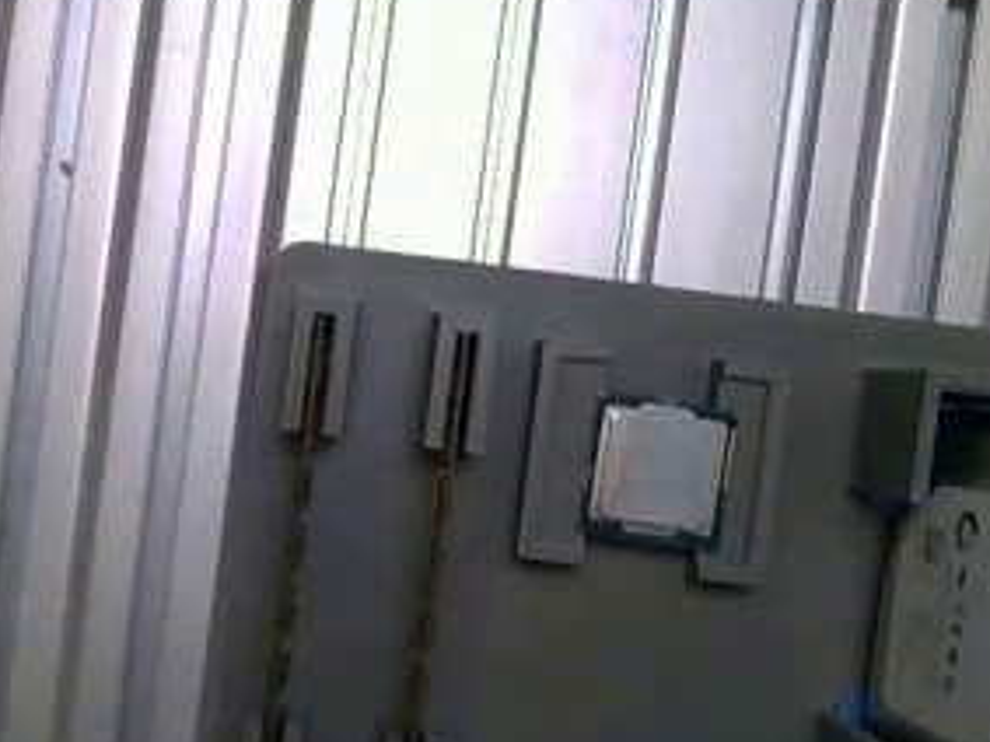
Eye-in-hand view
width (the small chip located at column 662, row 456):
3.3 centimetres
distance from camera to the small chip located at column 662, row 456:
35.5 centimetres
